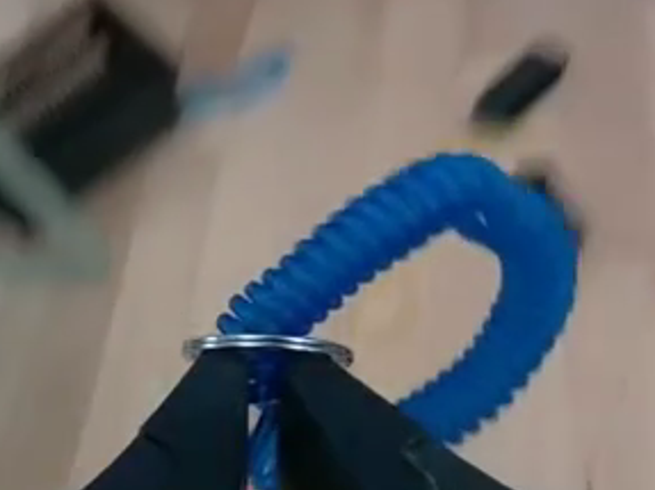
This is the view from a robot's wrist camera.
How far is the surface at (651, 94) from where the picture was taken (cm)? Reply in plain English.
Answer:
The surface at (651, 94) appears at a camera distance of 43.0 cm.
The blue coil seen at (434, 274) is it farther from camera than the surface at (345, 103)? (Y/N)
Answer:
N
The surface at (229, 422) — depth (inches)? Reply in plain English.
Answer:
From where the picture was taken, the surface at (229, 422) is about 3.0 in away.
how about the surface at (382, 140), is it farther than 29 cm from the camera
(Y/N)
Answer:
Y
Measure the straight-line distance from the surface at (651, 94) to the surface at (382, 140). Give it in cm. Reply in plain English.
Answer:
From the surface at (651, 94) to the surface at (382, 140) it is 14.1 cm.
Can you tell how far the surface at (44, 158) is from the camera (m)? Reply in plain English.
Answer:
The estimated depth of the surface at (44, 158) from the camera is 0.457 m.
